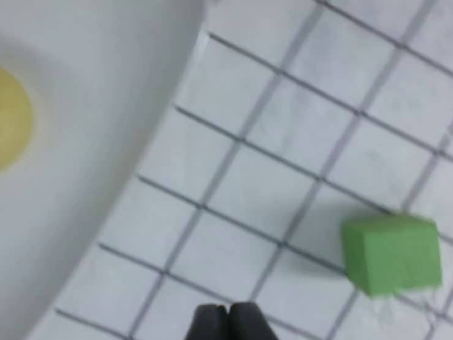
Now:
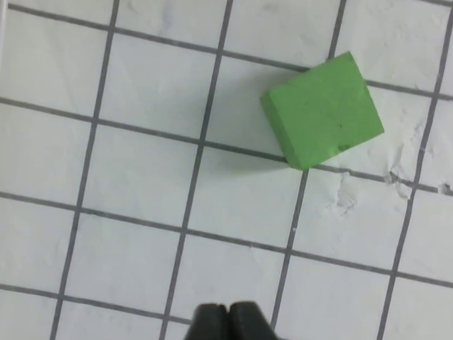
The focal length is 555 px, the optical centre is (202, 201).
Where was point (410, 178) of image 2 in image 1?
[439, 310]
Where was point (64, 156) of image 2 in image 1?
[167, 227]
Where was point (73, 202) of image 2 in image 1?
[161, 266]
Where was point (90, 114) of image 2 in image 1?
[198, 201]
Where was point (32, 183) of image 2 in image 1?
[134, 243]
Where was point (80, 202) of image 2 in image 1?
[168, 268]
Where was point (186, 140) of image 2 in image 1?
[270, 240]
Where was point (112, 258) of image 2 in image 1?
[185, 321]
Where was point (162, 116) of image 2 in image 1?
[258, 215]
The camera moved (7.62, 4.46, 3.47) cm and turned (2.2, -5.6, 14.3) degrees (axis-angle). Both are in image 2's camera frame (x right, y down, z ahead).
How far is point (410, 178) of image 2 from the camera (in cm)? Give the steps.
Match in image 1: (439, 310)
Lens distortion: small
With the camera's turn undone = (439, 310) rotated by (-2.2, 5.6, -14.3) degrees = (531, 266)
Shift in x = 531 - 410 = 121 px
Pixels from centre = 531 - 202 = 329 px
Depth = (focal length * move right - pixels from centre * move ahead) / shift = (555 * 7.62 - 329 * 3.47) / 121 = (4229.1 - 1141.63) / 121 = 3087.47 / 121 = 25.5 cm
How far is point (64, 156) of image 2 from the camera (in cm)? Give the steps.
Match in image 1: (167, 227)
Lens distortion: small
With the camera's turn undone = (167, 227) rotated by (-2.2, 5.6, -14.3) degrees = (231, 249)
Shift in x = 231 - 64 = 167 px
Pixels from centre = 231 - 202 = 29 px
Depth = (focal length * move right - pixels from centre * move ahead) / shift = (555 * 7.62 - 29 * 3.47) / 167 = (4229.1 - 100.63) / 167 = 4128.47 / 167 = 24.7 cm
